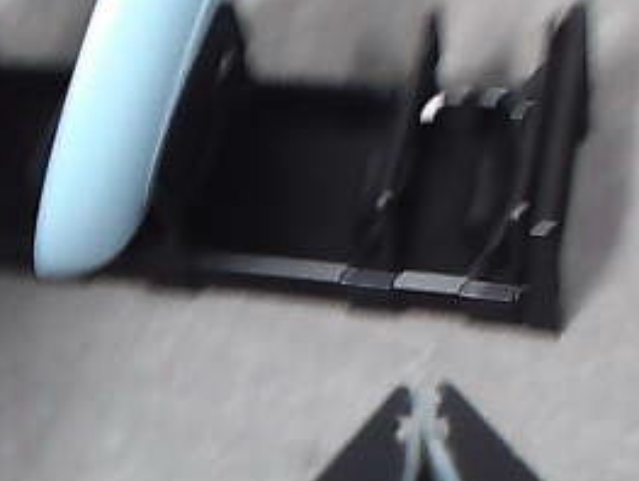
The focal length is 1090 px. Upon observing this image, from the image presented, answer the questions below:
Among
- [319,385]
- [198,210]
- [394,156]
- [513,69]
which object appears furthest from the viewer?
[513,69]

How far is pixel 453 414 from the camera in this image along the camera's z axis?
122 millimetres

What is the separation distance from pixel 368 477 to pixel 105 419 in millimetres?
390

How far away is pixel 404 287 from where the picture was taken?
460mm

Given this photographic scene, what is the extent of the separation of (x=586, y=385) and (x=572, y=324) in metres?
0.03

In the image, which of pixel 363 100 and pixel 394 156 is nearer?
pixel 394 156

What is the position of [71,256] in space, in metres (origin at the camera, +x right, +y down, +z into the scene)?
(-0.092, 0.006, 0.422)

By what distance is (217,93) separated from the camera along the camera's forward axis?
0.52 meters

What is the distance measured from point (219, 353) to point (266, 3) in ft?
0.70

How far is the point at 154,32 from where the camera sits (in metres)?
0.36

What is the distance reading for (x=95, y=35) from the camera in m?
0.35

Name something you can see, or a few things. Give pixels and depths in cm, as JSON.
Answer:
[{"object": "rack", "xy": [467, 195], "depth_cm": 49.2}, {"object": "blue plate", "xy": [144, 25], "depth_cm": 35.7}]

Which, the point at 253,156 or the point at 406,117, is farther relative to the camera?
the point at 253,156

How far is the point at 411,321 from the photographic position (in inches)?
18.62

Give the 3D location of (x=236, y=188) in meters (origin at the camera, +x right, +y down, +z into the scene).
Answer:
(-0.038, -0.024, 0.515)

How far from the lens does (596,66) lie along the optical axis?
0.53 m

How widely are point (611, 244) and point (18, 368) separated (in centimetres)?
26.7

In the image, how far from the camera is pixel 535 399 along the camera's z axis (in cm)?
44.1
